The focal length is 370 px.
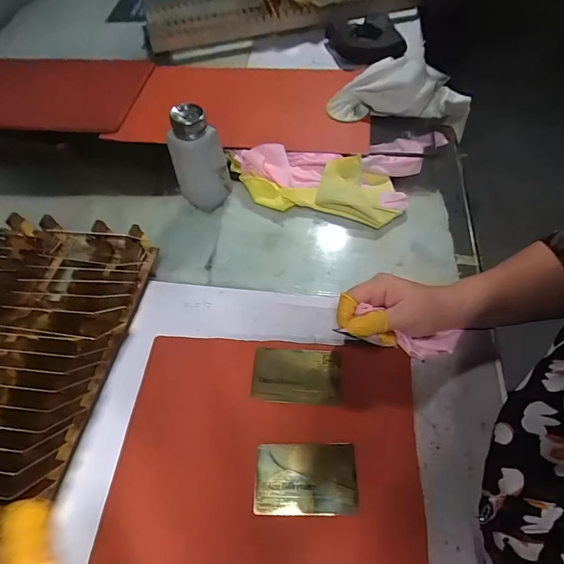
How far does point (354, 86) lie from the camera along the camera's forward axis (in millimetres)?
531

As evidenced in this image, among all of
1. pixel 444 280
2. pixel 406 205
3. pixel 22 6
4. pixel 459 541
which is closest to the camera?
pixel 459 541

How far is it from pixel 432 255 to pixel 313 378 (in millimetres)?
219

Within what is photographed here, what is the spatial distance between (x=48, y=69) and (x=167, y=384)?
0.748 metres

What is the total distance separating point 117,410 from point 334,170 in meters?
0.386

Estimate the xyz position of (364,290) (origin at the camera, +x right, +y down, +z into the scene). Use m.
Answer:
(0.078, 0.008, 0.353)

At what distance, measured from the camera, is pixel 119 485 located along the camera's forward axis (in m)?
0.333

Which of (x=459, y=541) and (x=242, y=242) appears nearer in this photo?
(x=459, y=541)

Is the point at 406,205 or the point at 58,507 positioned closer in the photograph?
the point at 58,507

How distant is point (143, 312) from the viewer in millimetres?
422

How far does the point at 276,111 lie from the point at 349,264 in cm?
42.2

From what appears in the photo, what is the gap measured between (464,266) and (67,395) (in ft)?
1.469

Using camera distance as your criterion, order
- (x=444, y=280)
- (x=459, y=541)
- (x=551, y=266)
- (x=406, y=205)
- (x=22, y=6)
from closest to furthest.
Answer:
(x=459, y=541) → (x=551, y=266) → (x=444, y=280) → (x=406, y=205) → (x=22, y=6)

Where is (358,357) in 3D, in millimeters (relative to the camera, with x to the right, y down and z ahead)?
(76, 75, 374)

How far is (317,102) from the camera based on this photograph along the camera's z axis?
2.279ft

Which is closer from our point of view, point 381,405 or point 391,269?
point 381,405

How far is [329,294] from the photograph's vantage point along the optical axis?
428mm

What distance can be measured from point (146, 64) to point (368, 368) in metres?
0.680

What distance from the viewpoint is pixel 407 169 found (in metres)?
0.519

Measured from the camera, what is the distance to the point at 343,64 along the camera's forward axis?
63.9 centimetres

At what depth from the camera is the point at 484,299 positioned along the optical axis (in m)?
0.359

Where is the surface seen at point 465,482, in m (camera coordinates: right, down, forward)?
(0.154, 0.168, 0.315)

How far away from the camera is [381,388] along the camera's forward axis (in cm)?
35.7
